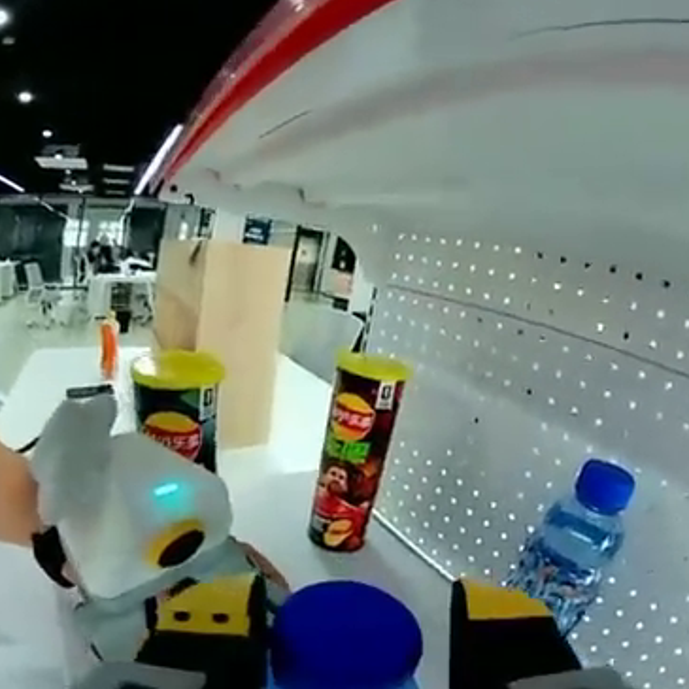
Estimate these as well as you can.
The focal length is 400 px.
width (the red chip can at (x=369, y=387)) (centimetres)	5.8
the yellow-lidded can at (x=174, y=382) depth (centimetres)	23.7
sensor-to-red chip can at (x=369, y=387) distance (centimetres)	35.3
